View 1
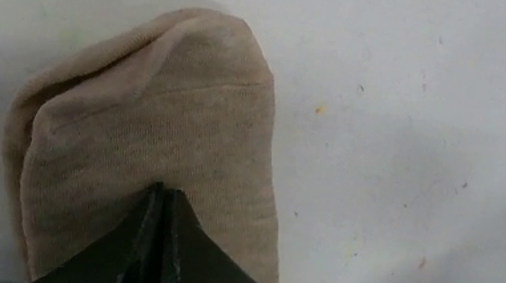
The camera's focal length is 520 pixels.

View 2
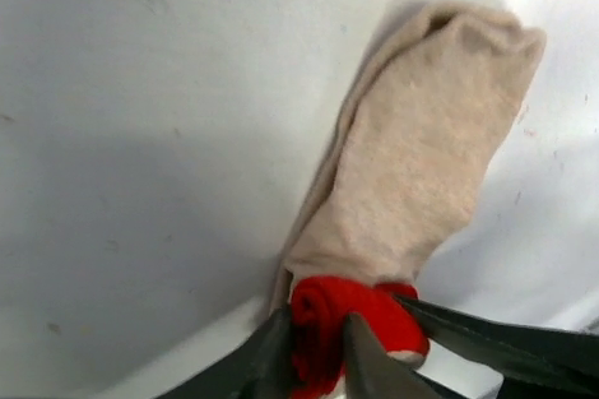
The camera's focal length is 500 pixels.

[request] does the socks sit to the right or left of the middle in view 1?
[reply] Left.
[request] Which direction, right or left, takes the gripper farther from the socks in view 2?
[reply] Left.
